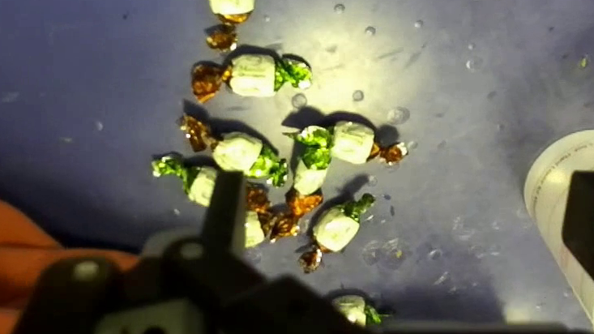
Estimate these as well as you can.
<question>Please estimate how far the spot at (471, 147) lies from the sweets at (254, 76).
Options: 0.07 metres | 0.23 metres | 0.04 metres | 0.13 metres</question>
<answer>0.13 metres</answer>
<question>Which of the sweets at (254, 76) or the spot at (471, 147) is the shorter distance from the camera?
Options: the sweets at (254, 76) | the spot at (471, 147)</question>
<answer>the sweets at (254, 76)</answer>
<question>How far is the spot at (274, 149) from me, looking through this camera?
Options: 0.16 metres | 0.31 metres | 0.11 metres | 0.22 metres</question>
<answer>0.31 metres</answer>
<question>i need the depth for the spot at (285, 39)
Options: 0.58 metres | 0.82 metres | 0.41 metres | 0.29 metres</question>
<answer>0.29 metres</answer>
